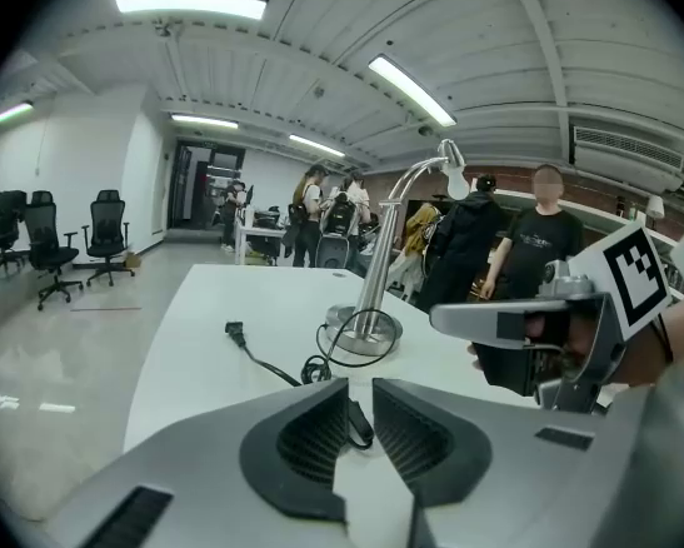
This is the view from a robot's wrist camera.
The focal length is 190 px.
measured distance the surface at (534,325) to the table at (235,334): 34 centimeters
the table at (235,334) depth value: 25 centimeters
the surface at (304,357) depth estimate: 26 centimeters
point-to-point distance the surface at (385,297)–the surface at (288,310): 32 centimeters
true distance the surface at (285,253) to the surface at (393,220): 230 centimeters
